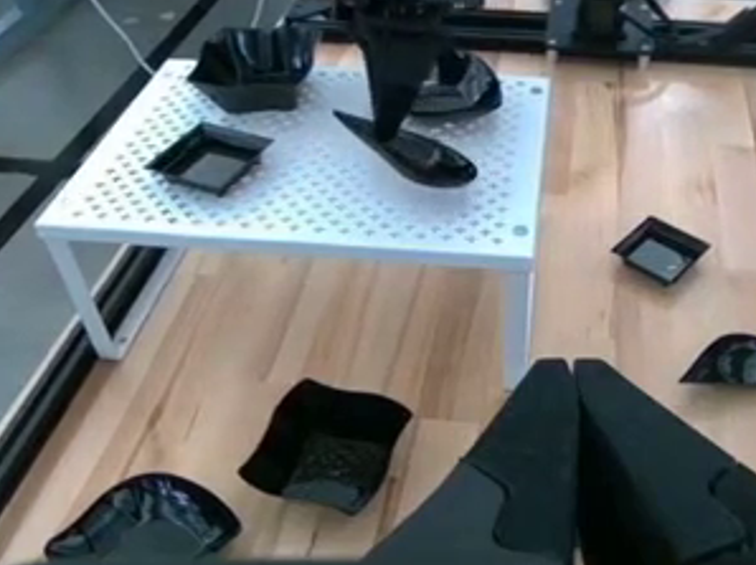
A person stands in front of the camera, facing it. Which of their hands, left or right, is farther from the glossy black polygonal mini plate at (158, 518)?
left
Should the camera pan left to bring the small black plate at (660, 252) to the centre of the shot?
no
